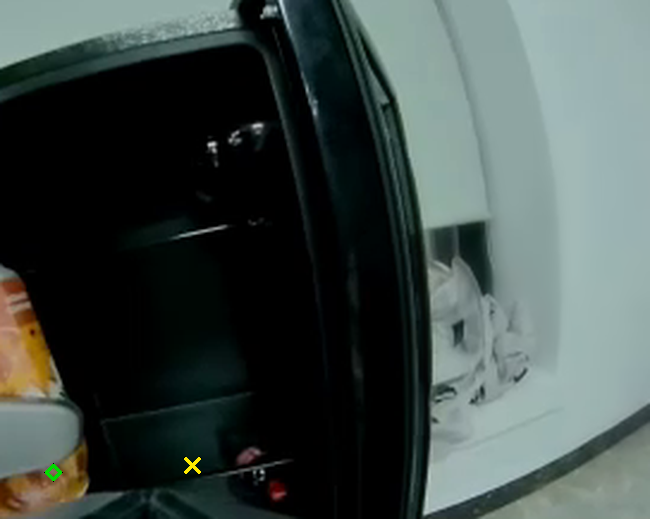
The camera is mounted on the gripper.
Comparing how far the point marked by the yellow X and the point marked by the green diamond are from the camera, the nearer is the point marked by the green diamond.
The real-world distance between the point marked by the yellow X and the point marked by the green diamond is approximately 52.3 centimeters.
